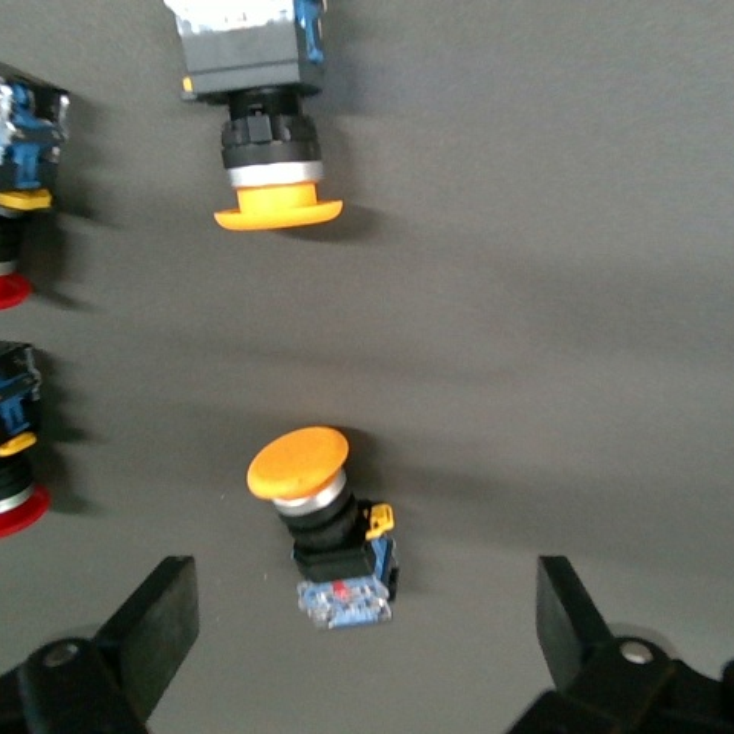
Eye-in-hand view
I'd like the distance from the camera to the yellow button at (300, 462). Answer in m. approximately 0.219 m
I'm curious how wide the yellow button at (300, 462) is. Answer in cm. approximately 3.6 cm
